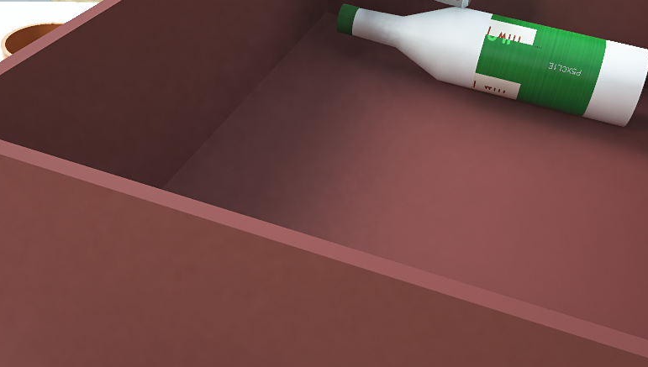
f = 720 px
Input: distance from the bottle @ column 513, row 58 to the point at column 634, row 36? Reply in plain English.
Output: Around 17.0 centimetres, point to point.
Input: So how far away from us is the bottle @ column 513, row 58 in this picture? Reply in plain English.
Output: Approximately 68.9 centimetres.
Input: What's the range from the camera to the point at column 321, row 67? Reply in plain English.
Output: Maybe 75.0 centimetres.
Input: What is the Euclidean distance between the point at column 334, row 9 and the point at column 627, row 2? Reply in plain English.
Output: 32.1 centimetres or so.
Input: Give me the direct distance from the point at column 67, row 324 to the point at column 321, row 67. Reply in plain English.
Output: About 46.0 centimetres, straight-line.
Input: Estimate how far from the lens the point at column 455, row 35 is. Reply in plain English.
Output: Roughly 70.0 centimetres.
Input: How far apart are the point at column 455, row 35 and the point at column 91, row 291 in real space, point to point? Reply in plain English.
Output: About 47.9 centimetres, straight-line.
Input: Which is more close to camera, the point at column 67, row 324 or the point at column 627, row 2? Reply in plain English.
Output: The point at column 67, row 324 is in front.
